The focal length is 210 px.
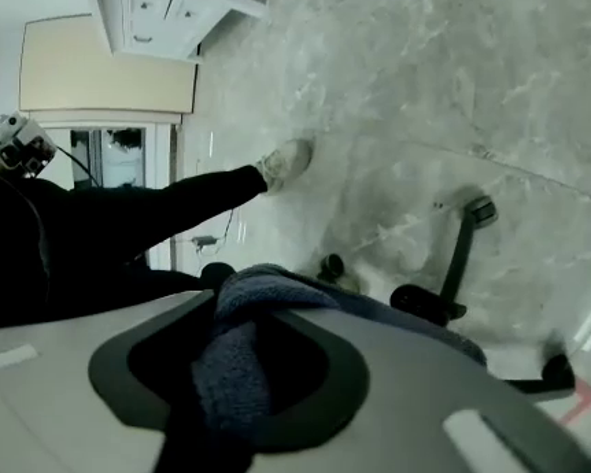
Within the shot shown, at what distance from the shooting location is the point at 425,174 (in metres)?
0.454

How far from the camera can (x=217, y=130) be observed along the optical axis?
1195 mm

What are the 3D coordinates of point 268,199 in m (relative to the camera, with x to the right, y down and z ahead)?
(-0.118, -0.163, 0.908)

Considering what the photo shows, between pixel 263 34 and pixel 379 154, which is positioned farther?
pixel 263 34

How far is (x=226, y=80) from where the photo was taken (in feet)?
3.290

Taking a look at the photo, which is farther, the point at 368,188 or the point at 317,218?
the point at 317,218

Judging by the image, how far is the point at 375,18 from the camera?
385 millimetres

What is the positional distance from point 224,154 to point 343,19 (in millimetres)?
972

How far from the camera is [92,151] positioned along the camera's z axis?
5.345 ft

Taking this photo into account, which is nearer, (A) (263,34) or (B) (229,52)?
(A) (263,34)

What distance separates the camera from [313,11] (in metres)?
0.492

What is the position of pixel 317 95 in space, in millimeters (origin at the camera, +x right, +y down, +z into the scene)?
(96, -459, 602)

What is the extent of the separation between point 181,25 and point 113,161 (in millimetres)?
2146

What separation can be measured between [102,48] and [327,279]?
2291mm

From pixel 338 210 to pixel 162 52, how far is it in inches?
66.53

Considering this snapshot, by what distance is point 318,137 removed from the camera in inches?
25.43

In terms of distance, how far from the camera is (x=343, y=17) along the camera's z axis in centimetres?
43.9
